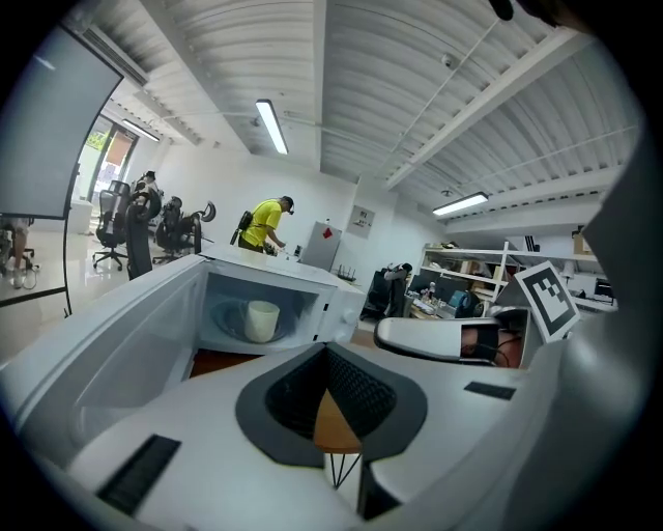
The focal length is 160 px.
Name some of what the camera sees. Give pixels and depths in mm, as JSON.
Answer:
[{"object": "cup", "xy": [261, 319], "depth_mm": 364}, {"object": "yellow shirt", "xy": [263, 224], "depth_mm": 1806}]

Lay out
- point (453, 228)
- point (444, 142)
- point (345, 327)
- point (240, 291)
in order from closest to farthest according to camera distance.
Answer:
point (345, 327) < point (240, 291) < point (444, 142) < point (453, 228)

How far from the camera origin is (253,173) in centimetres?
297.3

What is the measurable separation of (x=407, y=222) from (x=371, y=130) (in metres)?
2.17

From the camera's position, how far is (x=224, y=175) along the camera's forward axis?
2880 mm

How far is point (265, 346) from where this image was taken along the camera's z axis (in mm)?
380

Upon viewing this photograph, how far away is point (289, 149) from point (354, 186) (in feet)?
5.25

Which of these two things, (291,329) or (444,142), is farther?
(444,142)

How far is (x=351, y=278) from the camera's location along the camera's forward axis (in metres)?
2.93

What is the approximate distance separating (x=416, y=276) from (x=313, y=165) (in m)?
3.34

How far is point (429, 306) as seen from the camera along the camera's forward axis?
6.312ft

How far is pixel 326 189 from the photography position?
10.468 feet

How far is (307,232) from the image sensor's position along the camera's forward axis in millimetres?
3228

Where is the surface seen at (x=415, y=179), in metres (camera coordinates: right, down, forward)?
(1.653, -1.590, 2.574)

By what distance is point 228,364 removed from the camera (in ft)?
1.01

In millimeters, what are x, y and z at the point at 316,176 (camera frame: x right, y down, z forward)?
(-287, -1875, 3153)

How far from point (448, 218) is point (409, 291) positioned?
7.622ft

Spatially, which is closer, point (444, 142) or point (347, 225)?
point (444, 142)
